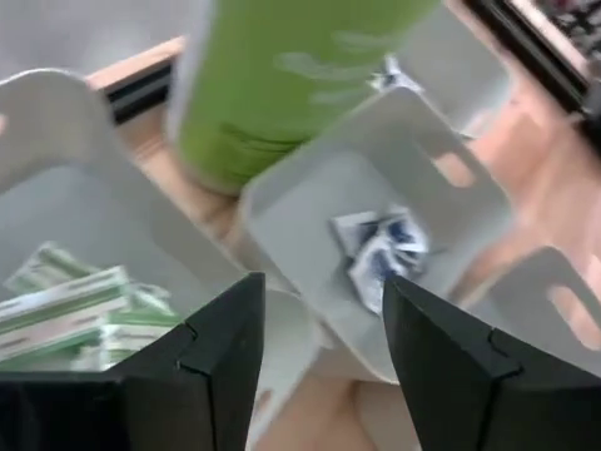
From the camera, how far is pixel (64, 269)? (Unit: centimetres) 23.4 centimetres
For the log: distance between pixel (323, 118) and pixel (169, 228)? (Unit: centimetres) 11.3 centimetres
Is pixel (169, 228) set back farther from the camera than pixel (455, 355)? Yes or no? yes
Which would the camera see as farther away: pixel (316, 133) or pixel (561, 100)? pixel (561, 100)
